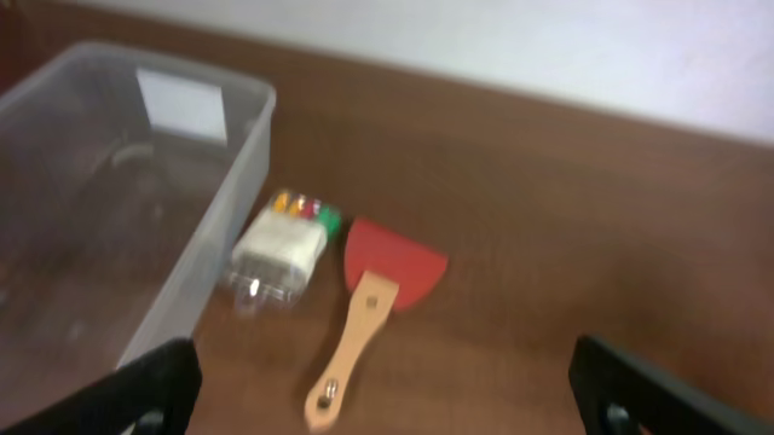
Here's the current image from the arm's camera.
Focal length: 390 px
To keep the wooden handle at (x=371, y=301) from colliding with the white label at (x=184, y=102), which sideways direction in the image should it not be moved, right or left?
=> Left.
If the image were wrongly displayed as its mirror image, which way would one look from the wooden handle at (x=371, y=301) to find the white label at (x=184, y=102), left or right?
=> Right.
